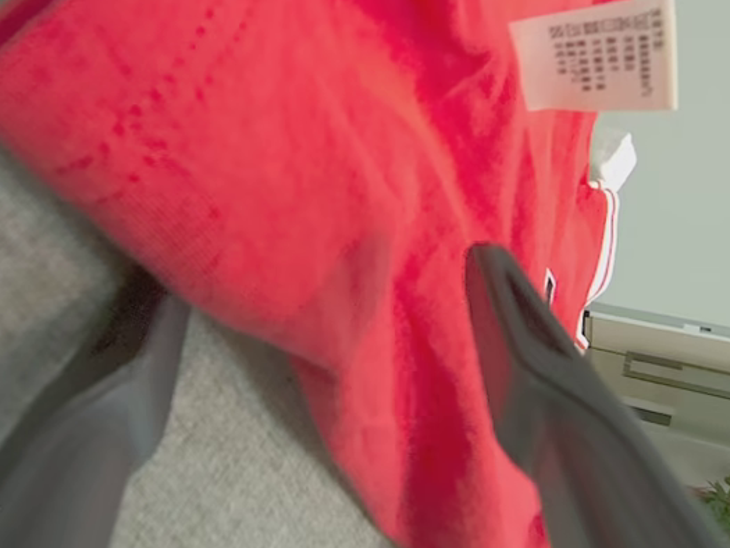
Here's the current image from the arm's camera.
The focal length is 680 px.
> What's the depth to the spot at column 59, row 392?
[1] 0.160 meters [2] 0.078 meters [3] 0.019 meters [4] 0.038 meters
2
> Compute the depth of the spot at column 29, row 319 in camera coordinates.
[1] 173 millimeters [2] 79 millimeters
2
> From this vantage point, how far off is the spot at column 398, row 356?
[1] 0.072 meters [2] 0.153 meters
2
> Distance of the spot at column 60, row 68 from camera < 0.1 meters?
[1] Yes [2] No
1
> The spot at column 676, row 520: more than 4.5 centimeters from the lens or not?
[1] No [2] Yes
2
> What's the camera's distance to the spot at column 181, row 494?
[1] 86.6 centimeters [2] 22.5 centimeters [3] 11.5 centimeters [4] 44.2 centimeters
3
